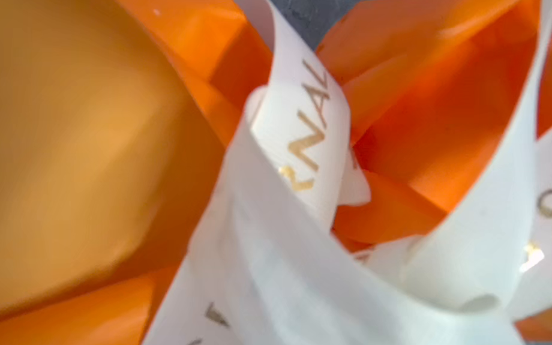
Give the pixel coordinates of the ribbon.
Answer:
(329, 323)

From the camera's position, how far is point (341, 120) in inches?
3.68

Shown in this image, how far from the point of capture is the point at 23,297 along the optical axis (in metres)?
0.075

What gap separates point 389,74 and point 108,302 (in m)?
0.080

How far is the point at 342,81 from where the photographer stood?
0.111 meters

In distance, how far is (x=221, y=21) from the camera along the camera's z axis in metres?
0.095

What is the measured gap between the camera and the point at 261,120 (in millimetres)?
76

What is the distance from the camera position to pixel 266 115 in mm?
78

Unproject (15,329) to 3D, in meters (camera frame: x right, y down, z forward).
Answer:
(-0.047, 0.027, 0.072)

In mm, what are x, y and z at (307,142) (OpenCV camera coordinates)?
(7, -5, 83)

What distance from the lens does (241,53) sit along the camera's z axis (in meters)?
0.097

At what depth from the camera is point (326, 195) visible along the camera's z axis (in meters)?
0.083
